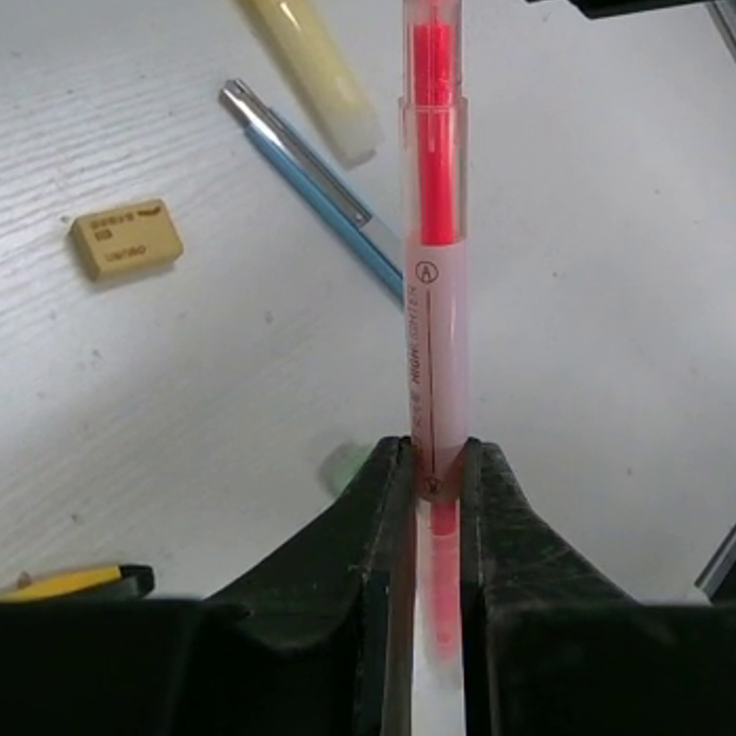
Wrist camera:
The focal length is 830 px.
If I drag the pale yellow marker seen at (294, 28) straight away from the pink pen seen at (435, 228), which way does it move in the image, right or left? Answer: left
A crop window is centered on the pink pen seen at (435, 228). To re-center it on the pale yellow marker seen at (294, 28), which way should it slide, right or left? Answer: left
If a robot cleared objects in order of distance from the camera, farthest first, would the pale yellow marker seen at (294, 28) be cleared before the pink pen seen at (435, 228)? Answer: yes
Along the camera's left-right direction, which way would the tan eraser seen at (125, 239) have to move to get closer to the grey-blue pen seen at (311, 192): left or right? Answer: right
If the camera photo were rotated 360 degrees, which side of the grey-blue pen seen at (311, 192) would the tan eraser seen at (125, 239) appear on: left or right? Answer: left
